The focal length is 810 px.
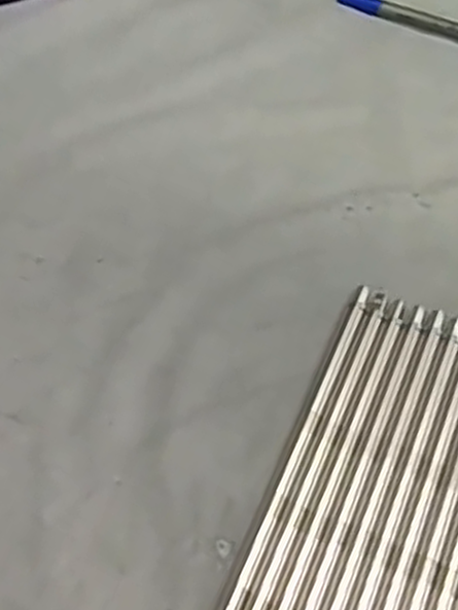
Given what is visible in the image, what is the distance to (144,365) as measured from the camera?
32.9cm

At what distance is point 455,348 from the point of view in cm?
33.5

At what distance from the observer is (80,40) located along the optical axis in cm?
41.7

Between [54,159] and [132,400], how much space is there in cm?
13.1

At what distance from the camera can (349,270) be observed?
35.4 cm

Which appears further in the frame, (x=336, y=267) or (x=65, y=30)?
(x=65, y=30)

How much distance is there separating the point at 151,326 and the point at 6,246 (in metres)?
0.08

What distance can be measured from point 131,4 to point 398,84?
0.498ft

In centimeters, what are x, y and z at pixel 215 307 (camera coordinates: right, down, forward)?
(-0.6, 0.1, 34.4)

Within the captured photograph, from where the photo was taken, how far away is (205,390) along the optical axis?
0.33m

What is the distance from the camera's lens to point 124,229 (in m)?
0.36

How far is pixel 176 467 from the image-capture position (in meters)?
0.31

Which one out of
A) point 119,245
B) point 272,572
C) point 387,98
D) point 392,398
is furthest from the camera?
point 387,98

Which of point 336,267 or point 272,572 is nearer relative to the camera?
point 272,572

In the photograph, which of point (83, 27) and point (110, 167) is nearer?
point (110, 167)

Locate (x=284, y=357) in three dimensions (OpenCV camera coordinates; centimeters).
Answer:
(2.2, 2.1, 33.5)

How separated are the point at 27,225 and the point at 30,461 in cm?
11.1

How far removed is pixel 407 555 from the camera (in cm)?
29.4

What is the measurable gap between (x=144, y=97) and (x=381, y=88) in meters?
0.12

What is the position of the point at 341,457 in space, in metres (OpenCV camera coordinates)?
(0.041, 0.056, 0.310)

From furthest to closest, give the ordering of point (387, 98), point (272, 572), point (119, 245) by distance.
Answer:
point (387, 98)
point (119, 245)
point (272, 572)

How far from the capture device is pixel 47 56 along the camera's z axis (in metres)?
0.41

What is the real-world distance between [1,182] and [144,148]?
71 mm
